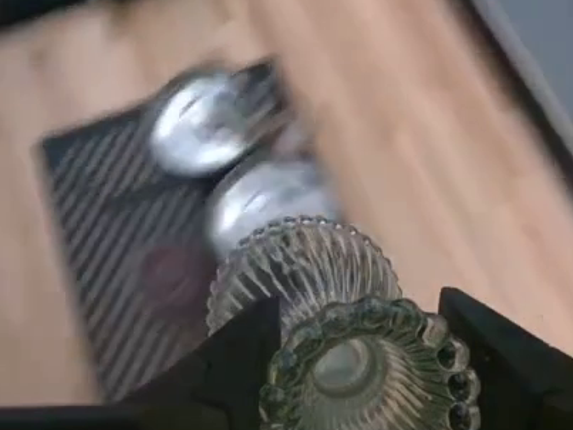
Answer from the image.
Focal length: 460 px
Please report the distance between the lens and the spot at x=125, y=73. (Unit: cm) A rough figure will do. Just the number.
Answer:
59
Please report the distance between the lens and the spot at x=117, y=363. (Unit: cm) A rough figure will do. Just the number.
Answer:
34
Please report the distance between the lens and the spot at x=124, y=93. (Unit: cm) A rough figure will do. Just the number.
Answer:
58
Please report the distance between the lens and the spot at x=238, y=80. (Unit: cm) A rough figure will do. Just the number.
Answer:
31
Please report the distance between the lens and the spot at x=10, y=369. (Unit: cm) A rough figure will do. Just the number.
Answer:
48
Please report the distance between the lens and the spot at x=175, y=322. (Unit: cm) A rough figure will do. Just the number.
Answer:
35
